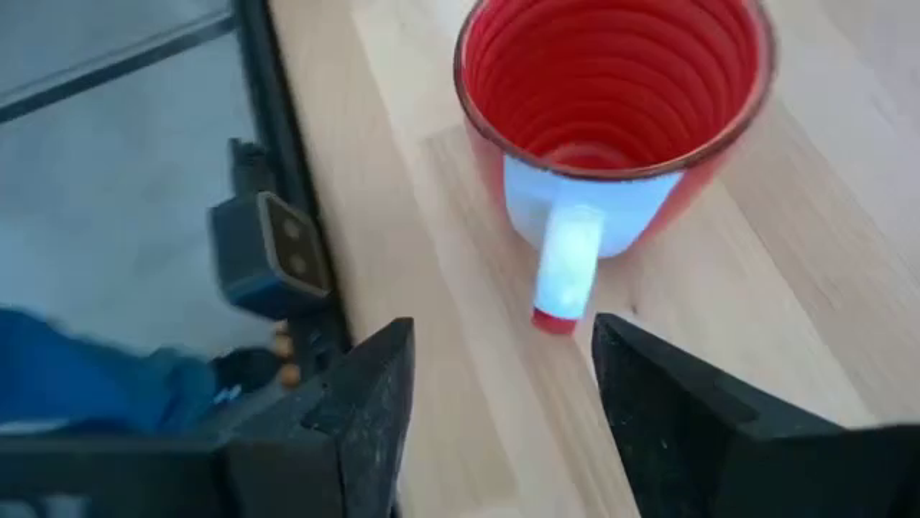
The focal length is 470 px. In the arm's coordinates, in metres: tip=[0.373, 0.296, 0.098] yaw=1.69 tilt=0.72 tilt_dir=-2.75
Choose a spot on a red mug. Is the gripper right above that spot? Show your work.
Red mug: at (611, 87)
Going straight down, the gripper lands at: (539, 378)
Gap right in the image ≈ 0.038 m
Gap up in the image ≈ 0.108 m
Image right, in the arm's axes = (cos(yaw), sin(yaw)) = (cos(1.69), sin(1.69)) = (-0.119, 0.993)
Image up, in the arm's axes = (-sin(yaw), cos(yaw)) = (-0.993, -0.119)
Move = gap right × image right + gap up × image up = 0.038 × (-0.119, 0.993) + 0.108 × (-0.993, -0.119) = (-0.112, 0.025) m
New position = tip + move = (0.373, 0.296) + (-0.112, 0.025) = (0.261, 0.321) m
Length of the move = √((-0.112)² + 0.025²) = 0.115 m
Lined up (within 0.02 m)? 0.115 ≥ 0.02, so no
